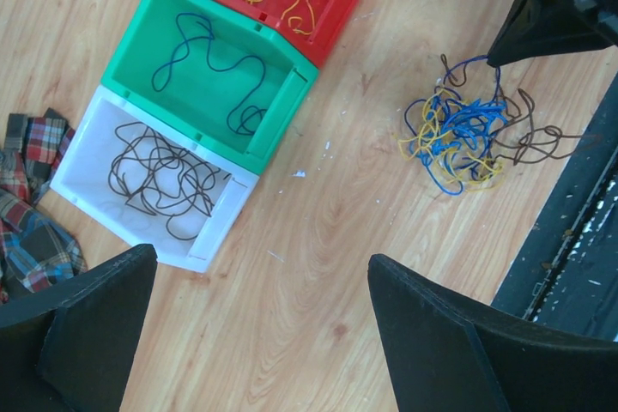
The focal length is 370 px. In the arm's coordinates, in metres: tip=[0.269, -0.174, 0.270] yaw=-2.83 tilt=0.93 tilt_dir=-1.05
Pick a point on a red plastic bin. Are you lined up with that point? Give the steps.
Red plastic bin: pixel (315, 39)
Spot straight below the gripper: (325, 234)
Offset right in the picture ≈ -0.007 m
Offset up in the picture ≈ 0.187 m
Picture right, in the arm's axes = (cos(yaw), sin(yaw)) = (cos(-2.83), sin(-2.83)) = (-0.952, -0.307)
Picture up, in the arm's axes = (-sin(yaw), cos(yaw)) = (0.307, -0.952)
Move = offset right × picture right + offset up × picture up = -0.007 × (-0.952, -0.307) + 0.187 × (0.307, -0.952) = (0.064, -0.176) m
Goal = tip + move = (0.269, -0.174) + (0.064, -0.176) = (0.333, -0.350) m
Distance to move = √(0.064² + (-0.176)²) = 0.187 m
Lined up (within 0.02 m)? 0.187 ≥ 0.02, so no
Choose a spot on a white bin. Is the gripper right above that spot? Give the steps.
White bin: pixel (80, 184)
Spot straight below the gripper: (325, 234)
Offset right in the picture ≈ -0.257 m
Offset up in the picture ≈ 0.049 m
Picture right, in the arm's axes = (cos(yaw), sin(yaw)) = (cos(-2.83), sin(-2.83)) = (-0.952, -0.307)
Picture up, in the arm's axes = (-sin(yaw), cos(yaw)) = (0.307, -0.952)
Move = offset right × picture right + offset up × picture up = -0.257 × (-0.952, -0.307) + 0.049 × (0.307, -0.952) = (0.260, 0.032) m
Goal = tip + move = (0.269, -0.174) + (0.260, 0.032) = (0.529, -0.142) m
Distance to move = √(0.260² + 0.032²) = 0.262 m
Lined up (within 0.02 m)? 0.262 ≥ 0.02, so no
